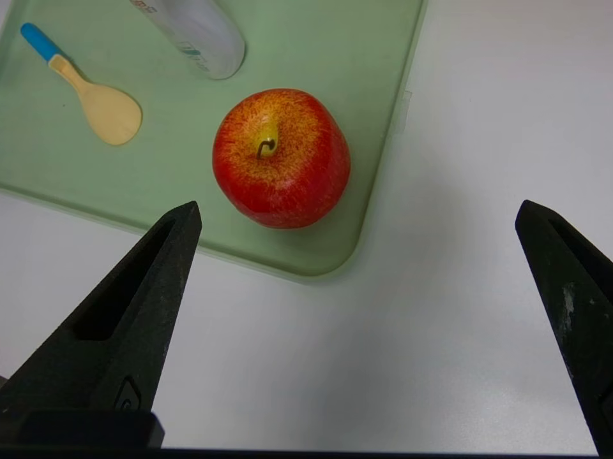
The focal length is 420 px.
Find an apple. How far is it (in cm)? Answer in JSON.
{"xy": [280, 145], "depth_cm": 22.0}
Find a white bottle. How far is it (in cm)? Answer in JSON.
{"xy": [191, 21], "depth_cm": 26.1}
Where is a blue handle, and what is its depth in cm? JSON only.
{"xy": [35, 37], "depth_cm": 36.8}
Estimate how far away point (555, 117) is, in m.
0.250
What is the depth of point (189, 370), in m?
0.287
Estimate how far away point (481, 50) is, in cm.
26.9
